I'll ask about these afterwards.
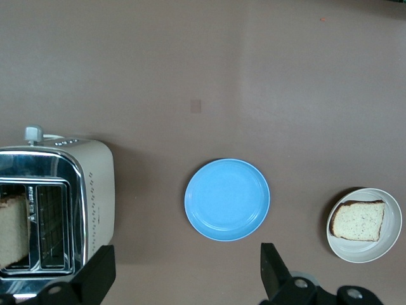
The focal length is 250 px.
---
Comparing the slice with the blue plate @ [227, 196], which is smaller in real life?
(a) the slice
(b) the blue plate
a
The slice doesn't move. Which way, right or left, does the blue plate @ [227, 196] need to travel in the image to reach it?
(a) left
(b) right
b
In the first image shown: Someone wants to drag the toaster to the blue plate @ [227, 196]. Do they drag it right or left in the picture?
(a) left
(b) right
b
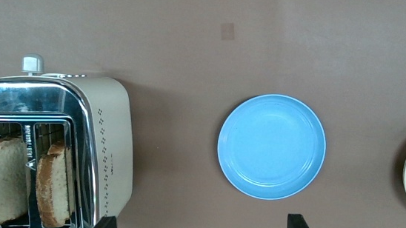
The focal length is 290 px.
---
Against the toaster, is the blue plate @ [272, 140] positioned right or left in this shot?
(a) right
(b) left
a
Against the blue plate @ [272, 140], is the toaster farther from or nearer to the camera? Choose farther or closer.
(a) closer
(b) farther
a
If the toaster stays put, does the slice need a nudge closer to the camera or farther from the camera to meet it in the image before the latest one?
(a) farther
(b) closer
b
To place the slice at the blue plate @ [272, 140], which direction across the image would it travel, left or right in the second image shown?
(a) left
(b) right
b
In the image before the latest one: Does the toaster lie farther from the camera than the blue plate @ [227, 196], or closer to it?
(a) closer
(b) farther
a
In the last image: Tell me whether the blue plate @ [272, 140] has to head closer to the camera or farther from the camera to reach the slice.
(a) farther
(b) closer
b
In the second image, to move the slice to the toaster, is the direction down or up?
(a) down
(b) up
b
